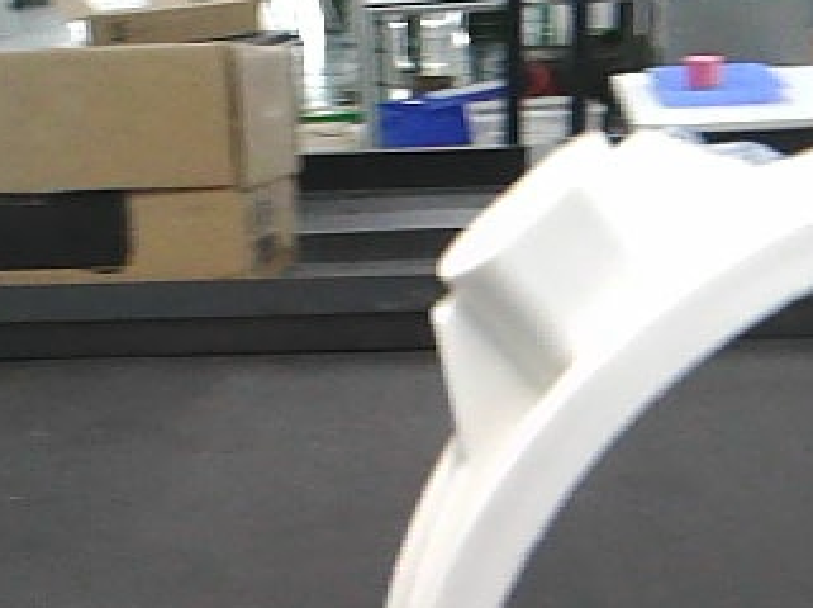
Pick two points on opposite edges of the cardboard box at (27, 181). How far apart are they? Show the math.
True span: about 22.4 cm
Endpoints: (24, 52), (31, 283)
Span in pixels = sqrt((31 - 24)^2 + (283 - 52)^2) = 231 px
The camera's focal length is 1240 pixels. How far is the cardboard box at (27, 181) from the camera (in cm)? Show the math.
Distance from the camera = focal length * true span / span in pixels = 1240 * 22.4 / 231 = 120.2 cm
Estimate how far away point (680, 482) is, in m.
0.918
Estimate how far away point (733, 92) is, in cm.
269.9
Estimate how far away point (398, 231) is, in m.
1.443
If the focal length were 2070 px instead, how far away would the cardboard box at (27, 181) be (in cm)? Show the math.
Distance from the camera = focal length * true span / span in pixels = 2070 * 22.4 / 231 = 200.7 cm
